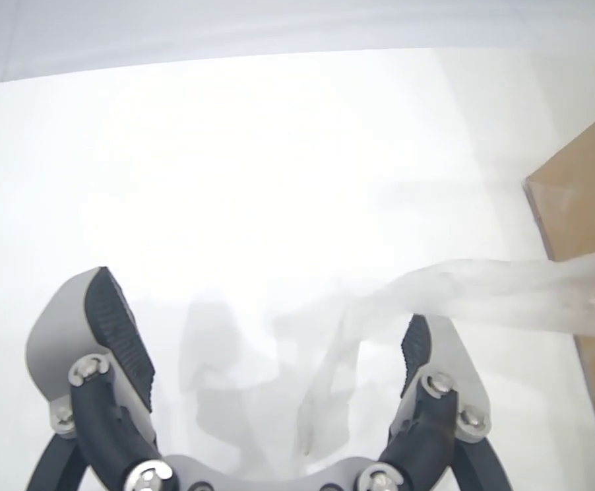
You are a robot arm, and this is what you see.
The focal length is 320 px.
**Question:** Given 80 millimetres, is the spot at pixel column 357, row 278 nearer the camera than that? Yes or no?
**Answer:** No

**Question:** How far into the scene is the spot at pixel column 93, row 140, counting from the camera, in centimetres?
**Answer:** The spot at pixel column 93, row 140 sits about 21.4 centimetres away.

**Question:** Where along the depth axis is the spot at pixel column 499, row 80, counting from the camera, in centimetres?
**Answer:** Close to 27.0 centimetres.

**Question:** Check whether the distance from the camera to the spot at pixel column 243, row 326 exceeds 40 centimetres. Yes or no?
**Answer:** No

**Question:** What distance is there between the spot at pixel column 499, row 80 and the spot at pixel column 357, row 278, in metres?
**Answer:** It comes to 0.211 metres.

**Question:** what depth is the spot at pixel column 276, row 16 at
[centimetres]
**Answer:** It's 123.0 centimetres away.

